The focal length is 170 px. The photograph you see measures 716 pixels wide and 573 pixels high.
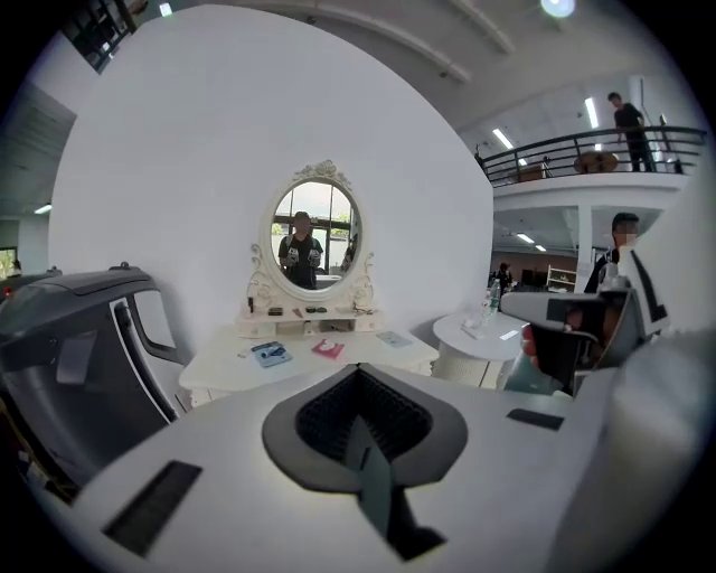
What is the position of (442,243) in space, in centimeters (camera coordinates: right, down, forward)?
(63.3, -31.0, 113.9)

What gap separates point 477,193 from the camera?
1.26 meters

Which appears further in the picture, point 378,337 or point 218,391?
point 378,337

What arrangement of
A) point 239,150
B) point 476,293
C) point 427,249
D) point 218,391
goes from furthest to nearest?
point 476,293 → point 427,249 → point 239,150 → point 218,391

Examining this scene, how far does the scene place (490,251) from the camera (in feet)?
4.85

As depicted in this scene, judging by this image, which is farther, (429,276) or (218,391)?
(429,276)

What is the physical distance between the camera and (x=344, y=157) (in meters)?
0.76

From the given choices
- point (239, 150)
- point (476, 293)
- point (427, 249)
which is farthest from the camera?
point (476, 293)

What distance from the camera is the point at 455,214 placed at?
116.1 cm

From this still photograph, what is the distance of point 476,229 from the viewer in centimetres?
130.9

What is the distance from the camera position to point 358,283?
92.8 centimetres

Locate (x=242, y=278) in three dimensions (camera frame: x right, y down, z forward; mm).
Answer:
(-526, -35, 697)

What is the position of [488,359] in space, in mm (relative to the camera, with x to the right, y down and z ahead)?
(630, 354, 646)

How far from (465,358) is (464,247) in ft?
3.06

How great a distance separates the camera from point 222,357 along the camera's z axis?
48.9cm

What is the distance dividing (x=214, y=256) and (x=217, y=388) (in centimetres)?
55.8

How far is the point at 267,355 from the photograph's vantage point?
0.55 metres

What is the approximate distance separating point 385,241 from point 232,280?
0.82m

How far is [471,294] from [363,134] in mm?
1563

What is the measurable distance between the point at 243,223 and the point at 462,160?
1.72 m

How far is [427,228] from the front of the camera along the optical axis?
41.69 inches

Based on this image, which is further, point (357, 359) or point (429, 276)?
point (429, 276)

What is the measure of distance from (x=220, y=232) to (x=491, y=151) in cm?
626.6
